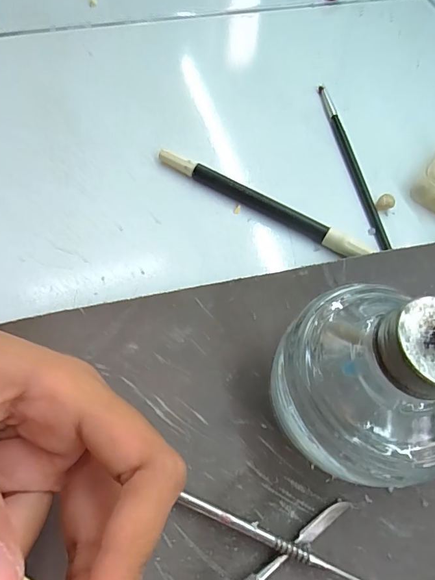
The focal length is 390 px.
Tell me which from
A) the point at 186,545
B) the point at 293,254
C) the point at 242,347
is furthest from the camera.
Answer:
the point at 293,254

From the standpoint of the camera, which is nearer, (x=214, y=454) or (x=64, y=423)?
(x=64, y=423)

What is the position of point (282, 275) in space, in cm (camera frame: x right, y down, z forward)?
(3.3, -0.8, 19.8)

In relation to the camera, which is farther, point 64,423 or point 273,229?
point 273,229

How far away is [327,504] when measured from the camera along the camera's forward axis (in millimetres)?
158

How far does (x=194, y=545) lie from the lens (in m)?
0.150

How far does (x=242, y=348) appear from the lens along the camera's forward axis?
18.6cm

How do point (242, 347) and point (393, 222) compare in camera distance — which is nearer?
point (242, 347)

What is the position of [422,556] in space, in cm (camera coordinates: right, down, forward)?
(7.9, 10.2, 15.2)

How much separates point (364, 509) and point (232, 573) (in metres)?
0.057

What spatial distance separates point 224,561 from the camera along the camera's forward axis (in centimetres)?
14.9

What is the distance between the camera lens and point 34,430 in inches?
4.74

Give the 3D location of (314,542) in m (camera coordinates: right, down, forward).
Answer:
(0.037, 0.096, 0.151)

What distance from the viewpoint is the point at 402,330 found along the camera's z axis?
0.371 feet

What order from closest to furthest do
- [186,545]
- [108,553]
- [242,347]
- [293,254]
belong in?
1. [108,553]
2. [186,545]
3. [242,347]
4. [293,254]

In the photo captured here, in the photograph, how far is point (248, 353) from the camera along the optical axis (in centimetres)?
18.6

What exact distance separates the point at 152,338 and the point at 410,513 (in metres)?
0.130

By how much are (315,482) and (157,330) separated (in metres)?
0.094

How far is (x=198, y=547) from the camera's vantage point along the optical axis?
15.0 cm

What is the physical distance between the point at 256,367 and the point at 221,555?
2.89 inches

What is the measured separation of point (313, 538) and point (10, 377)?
125 millimetres

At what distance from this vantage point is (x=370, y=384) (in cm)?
13.1

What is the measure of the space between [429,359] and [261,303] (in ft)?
0.303
